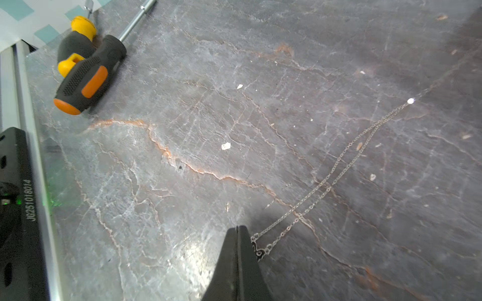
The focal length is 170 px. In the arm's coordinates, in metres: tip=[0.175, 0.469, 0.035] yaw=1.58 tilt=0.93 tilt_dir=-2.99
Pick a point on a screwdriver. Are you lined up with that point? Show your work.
Screwdriver: pixel (84, 85)
Going straight down, the gripper lands at: (244, 240)
Error right in the image ≈ -0.163 m
Error up in the image ≈ 0.133 m
Image right, in the arm's axes = (cos(yaw), sin(yaw)) = (cos(1.58), sin(1.58)) = (-0.009, 1.000)
Image up, in the arm's axes = (-sin(yaw), cos(yaw)) = (-1.000, -0.009)
Move = error right × image right + error up × image up = -0.163 × (-0.009, 1.000) + 0.133 × (-1.000, -0.009) = (-0.132, -0.164) m
Target = tip + move = (0.175, 0.469) + (-0.132, -0.164) = (0.043, 0.305) m
Length of the move = √((-0.132)² + (-0.164)²) = 0.211 m
Lined up (within 0.02 m)? 0.211 ≥ 0.02, so no
